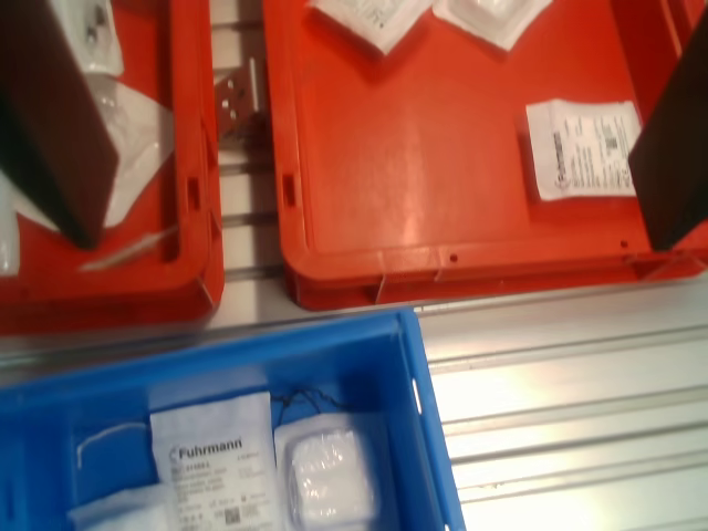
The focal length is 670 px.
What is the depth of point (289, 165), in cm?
40.5
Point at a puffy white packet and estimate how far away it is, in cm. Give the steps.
Position in the image: (212, 448)
Endpoints: (158, 472), (274, 461)
Size in pixels = √((274 - 158)² + (472 - 461)²) = 117 px
Real size ≈ 6.6 cm
Depth = focal length × real size / size in pixels = 670 × 6.6 / 117 = 37.8 cm
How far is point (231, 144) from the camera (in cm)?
49.2
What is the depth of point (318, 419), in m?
0.421
